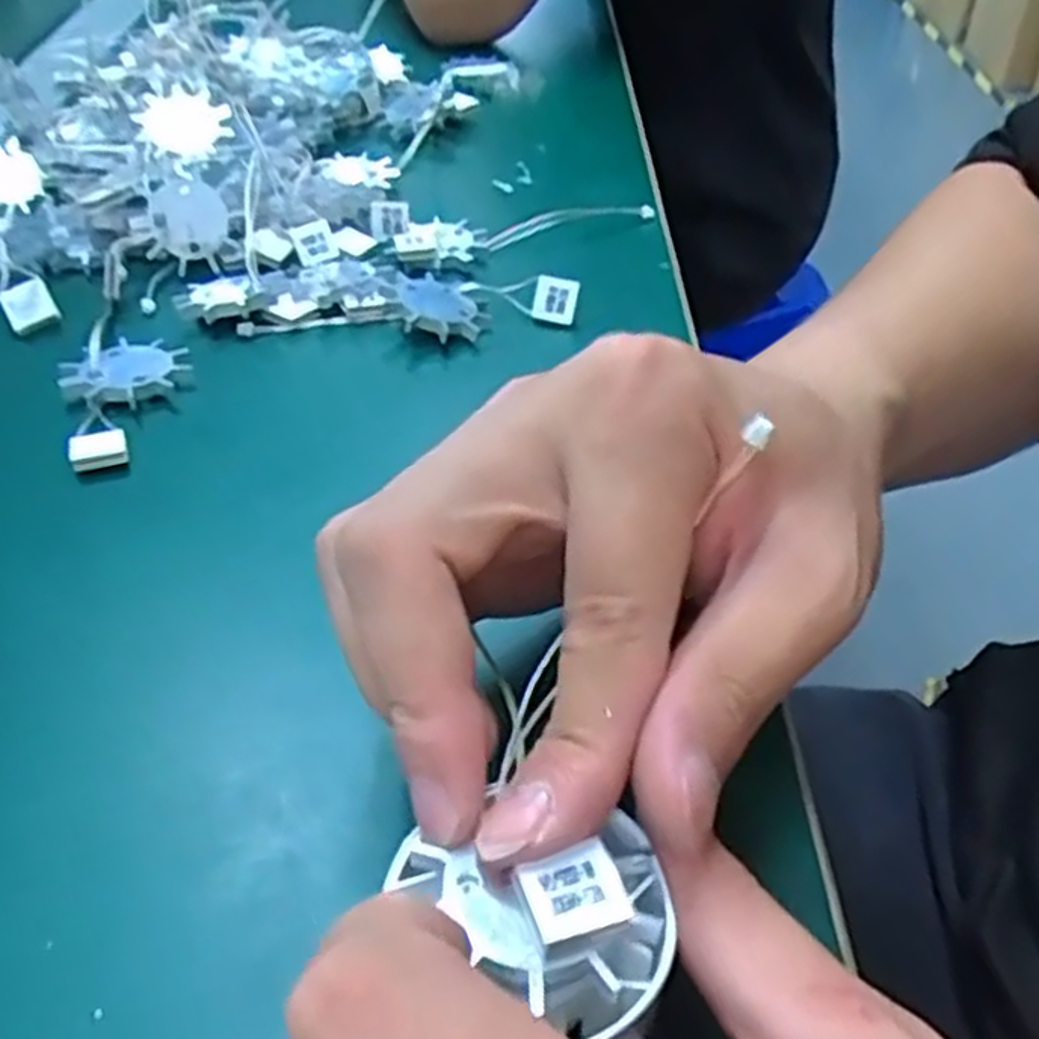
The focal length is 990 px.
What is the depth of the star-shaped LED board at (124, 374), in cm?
32.7
